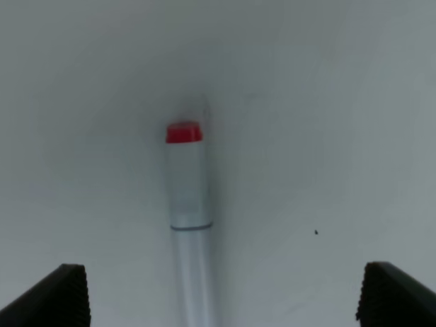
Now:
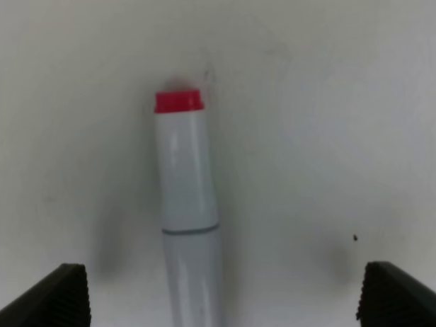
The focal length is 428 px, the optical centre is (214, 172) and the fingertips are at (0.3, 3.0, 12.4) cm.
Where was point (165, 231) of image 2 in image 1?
[172, 227]
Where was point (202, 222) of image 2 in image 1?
[201, 221]
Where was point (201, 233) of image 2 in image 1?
[200, 230]
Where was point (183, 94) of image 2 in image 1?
[187, 129]
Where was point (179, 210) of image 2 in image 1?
[182, 212]
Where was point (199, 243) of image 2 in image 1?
[199, 237]
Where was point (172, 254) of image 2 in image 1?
[177, 245]
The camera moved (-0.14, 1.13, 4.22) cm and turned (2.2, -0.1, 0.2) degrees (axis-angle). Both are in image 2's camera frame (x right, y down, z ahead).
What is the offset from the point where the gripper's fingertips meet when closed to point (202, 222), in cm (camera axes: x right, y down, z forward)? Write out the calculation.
Same point in image 1: (201, 221)
Lens distortion: small
With the camera's turn undone = (201, 221) rotated by (-2.2, 0.1, -0.2) degrees = (202, 238)
Shift in y = 238 - 222 = 16 px
Pixels from centre = 238 - 172 = 66 px
Depth = (focal length * move down - pixels from centre * move ahead) / shift = (428 * 1.13 - 66 * 4.22) / 16 = (483.64 - 278.52) / 16 = 205.12 / 16 = 12.8 cm
Right of the camera = (x - centre x) * depth / focal length = (202 - 214) * 12.8 / 428 = -0.4 cm
Down from the camera = (y - centre y) * depth / focal length = (222 - 172) * 12.8 / 428 = 1.5 cm
From the fingertips = (right, down, depth) - fingertips = (-0.4, 1.5, 12.8) - (0.3, 3.0, 12.4) = (-0.7, -1.5, 0.4) cm
Is that point where the fingertips would close? maybe
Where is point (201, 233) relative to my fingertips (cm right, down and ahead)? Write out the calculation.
Same point in image 1: (200, 230)
Lens distortion: small
With the camera's turn undone = (200, 230) rotated by (-2.2, 0.1, -0.2) degrees = (201, 247)
Shift in y = 247 - 233 = 14 px
Pixels from centre = 247 - 172 = 75 px
Depth = (focal length * move down - pixels from centre * move ahead) / shift = (428 * 1.13 - 75 * 4.22) / 14 = (483.64 - 316.5) / 14 = 167.14 / 14 = 11.9 cm
Right of the camera = (x - centre x) * depth / focal length = (201 - 214) * 11.9 / 428 = -0.4 cm
Down from the camera = (y - centre y) * depth / focal length = (233 - 172) * 11.9 / 428 = 1.7 cm
From the fingertips = (right, down, depth) - fingertips = (-0.4, 1.7, 11.9) - (0.3, 3.0, 12.4) = (-0.7, -1.3, -0.5) cm
Is that point where the fingertips would close? maybe
